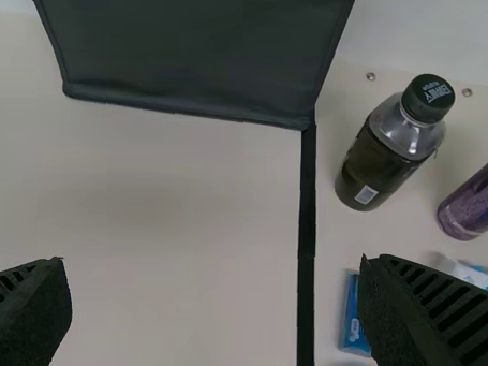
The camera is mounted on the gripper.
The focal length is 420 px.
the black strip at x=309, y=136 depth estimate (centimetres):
53
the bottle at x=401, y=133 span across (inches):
3
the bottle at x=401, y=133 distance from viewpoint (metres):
0.38
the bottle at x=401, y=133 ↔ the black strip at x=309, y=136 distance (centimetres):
16
